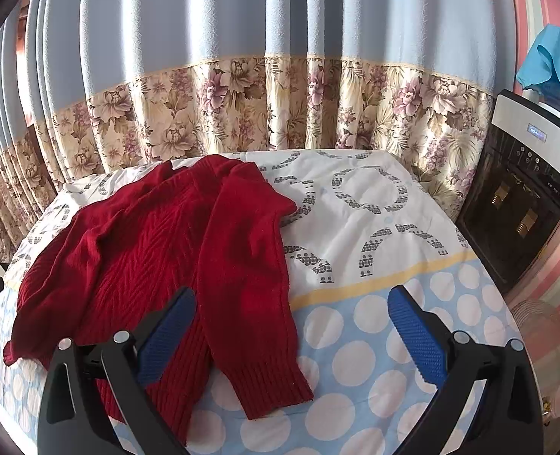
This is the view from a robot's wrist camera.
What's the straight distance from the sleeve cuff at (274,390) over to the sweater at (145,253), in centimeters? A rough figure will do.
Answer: 25 centimeters
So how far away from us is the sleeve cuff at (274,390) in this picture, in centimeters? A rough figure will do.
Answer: 18 centimeters
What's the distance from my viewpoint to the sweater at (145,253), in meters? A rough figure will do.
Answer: 0.30 meters
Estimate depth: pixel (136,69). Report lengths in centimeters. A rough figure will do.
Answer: 48 centimeters
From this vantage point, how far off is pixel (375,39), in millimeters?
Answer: 482 millimeters
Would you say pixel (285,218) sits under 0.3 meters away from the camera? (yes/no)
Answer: no
